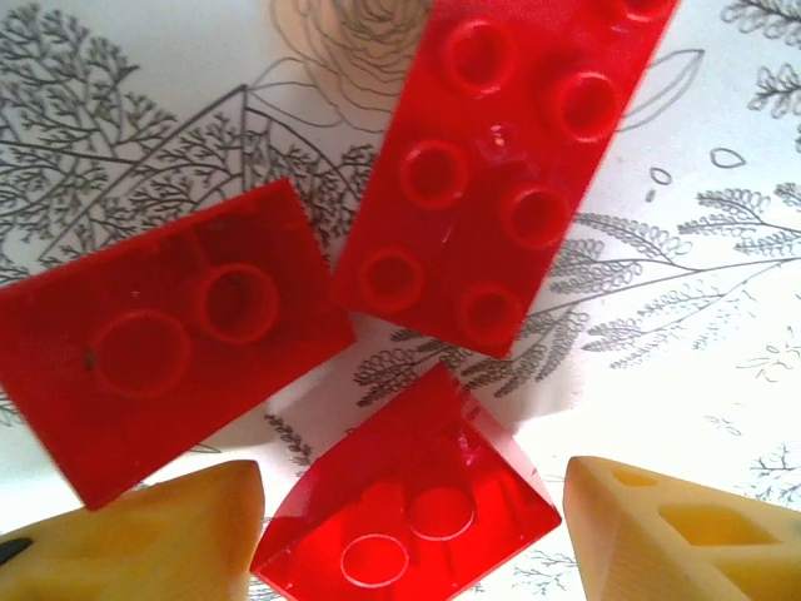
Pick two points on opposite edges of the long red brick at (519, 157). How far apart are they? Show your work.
True span ≈ 3.1 cm
Edge pixels: (396, 111), (589, 183)
Span in the image = sqrt((589 - 396)^2 + (183 - 111)^2) = 206 px
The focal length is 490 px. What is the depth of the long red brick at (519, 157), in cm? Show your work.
Depth = focal length * true span / span in the image = 490 * 3.1 / 206 = 7.4 cm
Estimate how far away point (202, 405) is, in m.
0.076
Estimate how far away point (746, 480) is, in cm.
11.8
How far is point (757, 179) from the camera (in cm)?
9.4
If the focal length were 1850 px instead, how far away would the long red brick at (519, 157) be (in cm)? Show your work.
Depth = focal length * true span / span in the image = 1850 * 3.1 / 206 = 27.8 cm
